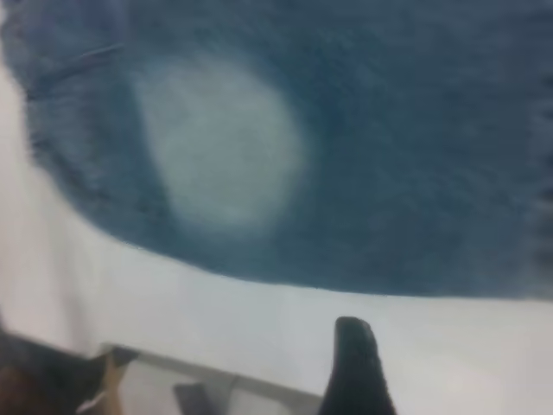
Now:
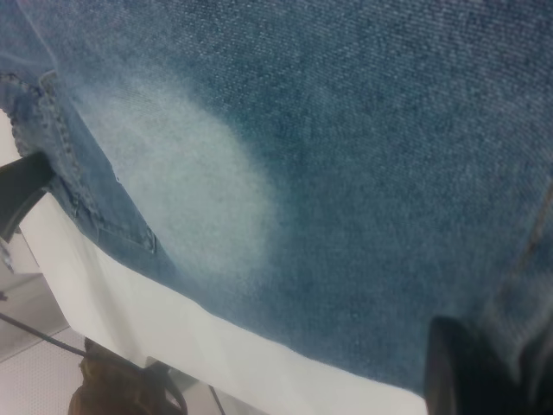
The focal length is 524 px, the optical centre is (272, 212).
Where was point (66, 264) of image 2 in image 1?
[31, 250]
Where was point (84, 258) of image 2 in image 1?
[58, 241]
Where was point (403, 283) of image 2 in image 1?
[401, 220]
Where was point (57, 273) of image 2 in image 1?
[13, 263]
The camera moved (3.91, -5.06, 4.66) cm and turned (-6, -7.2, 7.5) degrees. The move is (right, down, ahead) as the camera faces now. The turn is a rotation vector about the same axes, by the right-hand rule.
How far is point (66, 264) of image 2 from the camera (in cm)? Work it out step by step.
Match in image 1: (31, 250)
Lens distortion: small
Corrected for the turn = (31, 250) rotated by (6, 7.2, -7.5) degrees = (111, 220)
Disparity in x = 111 - 66 = 45 px
Pixels from centre = 111 - 272 = -161 px
Depth = (focal length * move right - pixels from centre * move ahead) / disparity = (524 * 3.91 - (-161) * 4.66) / 45 = (2048.84 - (-750.26)) / 45 = 2799.1 / 45 = 62.2 cm
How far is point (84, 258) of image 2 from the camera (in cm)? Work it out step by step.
Match in image 1: (58, 241)
Lens distortion: small
Corrected for the turn = (58, 241) rotated by (6, 7.2, -7.5) degrees = (134, 208)
Disparity in x = 134 - 84 = 50 px
Pixels from centre = 134 - 272 = -138 px
Depth = (focal length * move right - pixels from centre * move ahead) / disparity = (524 * 3.91 - (-138) * 4.66) / 50 = (2048.84 - (-643.08)) / 50 = 2691.92 / 50 = 53.8 cm
